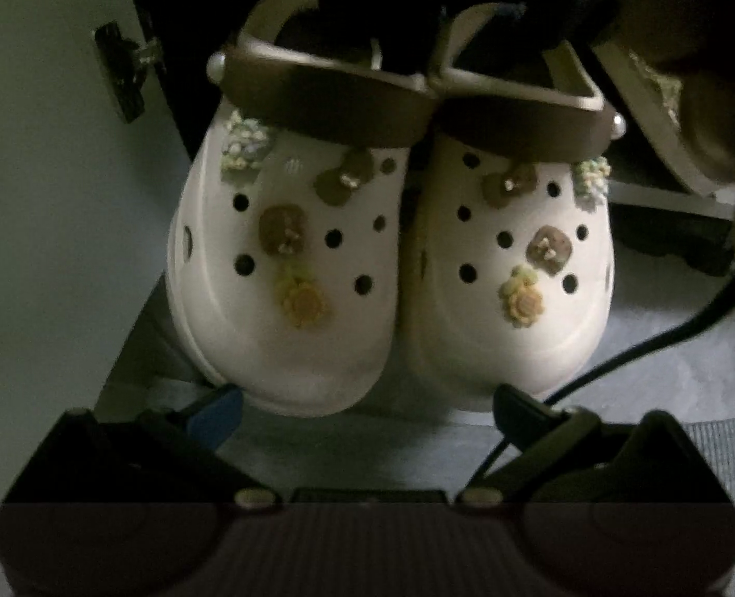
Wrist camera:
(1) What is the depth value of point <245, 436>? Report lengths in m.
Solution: 0.336 metres.
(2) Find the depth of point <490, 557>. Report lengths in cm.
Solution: Approximately 4.5 centimetres.
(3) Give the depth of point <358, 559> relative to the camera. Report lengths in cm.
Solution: That's 4.6 centimetres.
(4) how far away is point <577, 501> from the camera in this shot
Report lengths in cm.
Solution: Looks like 5.4 centimetres.
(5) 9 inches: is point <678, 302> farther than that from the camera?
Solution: yep
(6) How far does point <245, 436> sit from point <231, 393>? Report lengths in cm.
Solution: 24.4 centimetres
